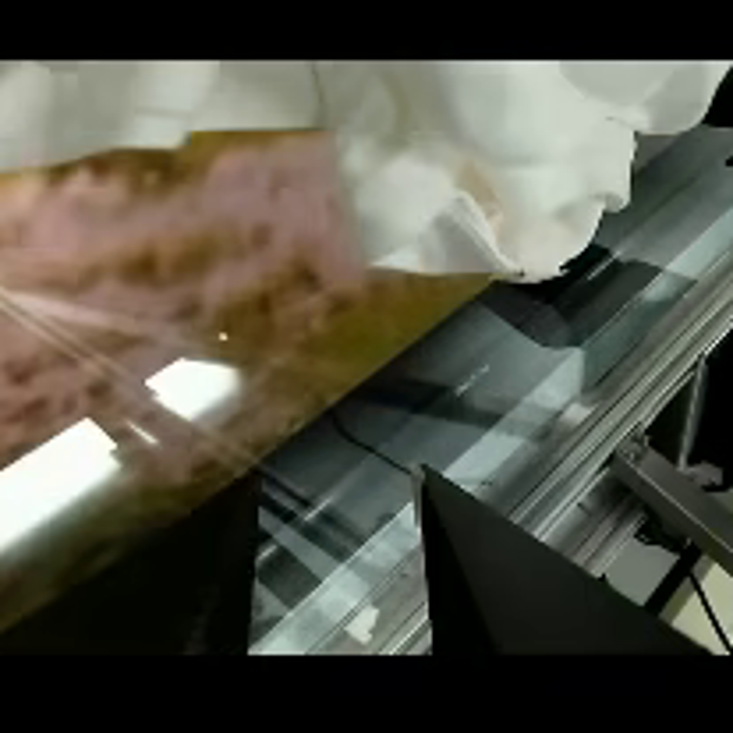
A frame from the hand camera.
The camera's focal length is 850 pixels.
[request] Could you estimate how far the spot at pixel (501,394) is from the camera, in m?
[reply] I'd estimate 0.468 meters.
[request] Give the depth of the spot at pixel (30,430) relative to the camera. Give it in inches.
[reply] 10.5 inches or so.
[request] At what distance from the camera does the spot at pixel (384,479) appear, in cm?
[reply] Approximately 42.0 centimeters.
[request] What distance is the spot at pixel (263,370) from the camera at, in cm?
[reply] The spot at pixel (263,370) sits about 33.8 centimeters away.
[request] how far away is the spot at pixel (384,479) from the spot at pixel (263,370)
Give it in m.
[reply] Roughly 0.110 meters in a straight line.
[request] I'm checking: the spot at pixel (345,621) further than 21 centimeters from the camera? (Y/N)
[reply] Y
